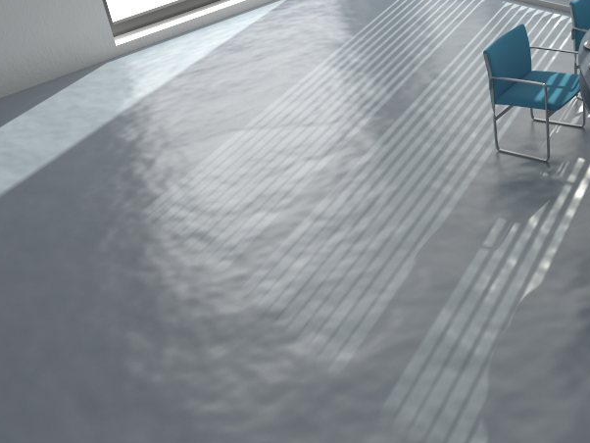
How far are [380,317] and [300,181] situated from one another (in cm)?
163

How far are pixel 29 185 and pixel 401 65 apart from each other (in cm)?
310

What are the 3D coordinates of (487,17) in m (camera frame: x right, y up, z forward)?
(1.78, 1.89, 7.86)

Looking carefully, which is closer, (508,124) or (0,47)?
(508,124)

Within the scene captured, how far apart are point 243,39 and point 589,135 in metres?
3.95

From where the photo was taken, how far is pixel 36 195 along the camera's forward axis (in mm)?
6398

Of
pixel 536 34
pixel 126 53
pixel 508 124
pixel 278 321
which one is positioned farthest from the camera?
pixel 126 53

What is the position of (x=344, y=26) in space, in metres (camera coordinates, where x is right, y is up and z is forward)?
(0.48, 1.87, 8.31)

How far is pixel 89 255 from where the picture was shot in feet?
18.2

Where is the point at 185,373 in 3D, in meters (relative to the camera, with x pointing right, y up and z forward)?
(-0.54, -0.75, 4.39)

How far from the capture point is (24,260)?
5.64m

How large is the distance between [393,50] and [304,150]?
1851mm

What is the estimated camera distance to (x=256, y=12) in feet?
30.1

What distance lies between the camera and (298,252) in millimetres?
5126

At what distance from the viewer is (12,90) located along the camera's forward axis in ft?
27.3

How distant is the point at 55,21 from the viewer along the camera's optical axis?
326 inches

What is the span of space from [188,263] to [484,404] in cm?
213

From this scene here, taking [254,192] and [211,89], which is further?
[211,89]

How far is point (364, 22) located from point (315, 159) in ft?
9.01

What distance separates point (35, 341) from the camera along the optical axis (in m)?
4.87

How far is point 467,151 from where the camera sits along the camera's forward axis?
5780mm

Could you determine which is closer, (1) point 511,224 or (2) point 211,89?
(1) point 511,224

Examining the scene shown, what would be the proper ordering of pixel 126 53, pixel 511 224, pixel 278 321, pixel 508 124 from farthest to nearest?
pixel 126 53, pixel 508 124, pixel 511 224, pixel 278 321
